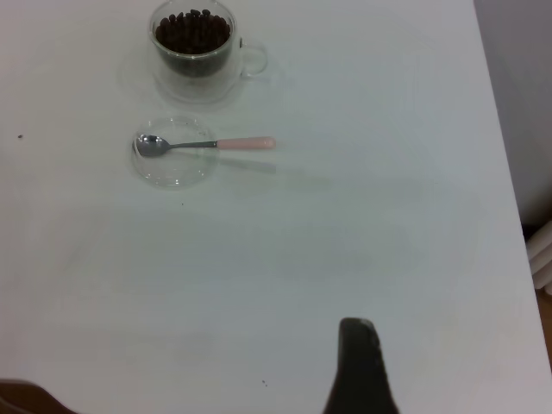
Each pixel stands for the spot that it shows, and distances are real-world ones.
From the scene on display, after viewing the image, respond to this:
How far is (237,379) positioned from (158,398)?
2.58 inches

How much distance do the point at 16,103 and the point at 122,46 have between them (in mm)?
132

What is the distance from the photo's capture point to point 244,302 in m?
0.47

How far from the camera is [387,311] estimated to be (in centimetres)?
47.7

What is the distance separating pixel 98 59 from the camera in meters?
0.59

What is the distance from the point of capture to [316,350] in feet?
1.49

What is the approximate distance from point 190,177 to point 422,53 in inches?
12.53

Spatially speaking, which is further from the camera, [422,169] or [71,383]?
[422,169]

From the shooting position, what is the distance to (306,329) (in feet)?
1.52

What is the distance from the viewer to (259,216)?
0.51m

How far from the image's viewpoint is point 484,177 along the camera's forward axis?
0.55 m

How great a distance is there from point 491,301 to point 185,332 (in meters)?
0.28

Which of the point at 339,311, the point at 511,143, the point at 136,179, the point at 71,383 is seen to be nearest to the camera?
the point at 71,383

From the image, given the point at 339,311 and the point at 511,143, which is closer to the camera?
the point at 339,311

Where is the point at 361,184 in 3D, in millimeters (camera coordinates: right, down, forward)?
(93, -28, 538)

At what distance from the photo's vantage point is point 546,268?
135.0 cm

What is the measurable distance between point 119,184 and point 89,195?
30 millimetres

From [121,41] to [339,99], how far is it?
25.7 cm

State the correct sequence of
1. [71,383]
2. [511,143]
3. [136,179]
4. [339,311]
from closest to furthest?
[71,383] → [339,311] → [136,179] → [511,143]

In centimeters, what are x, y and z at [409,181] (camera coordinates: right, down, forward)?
(14.3, -3.1, 54.3)

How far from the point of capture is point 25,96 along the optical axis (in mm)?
557

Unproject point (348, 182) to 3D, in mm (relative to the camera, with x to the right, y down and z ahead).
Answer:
(80, -30, 538)

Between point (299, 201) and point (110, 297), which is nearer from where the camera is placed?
point (110, 297)
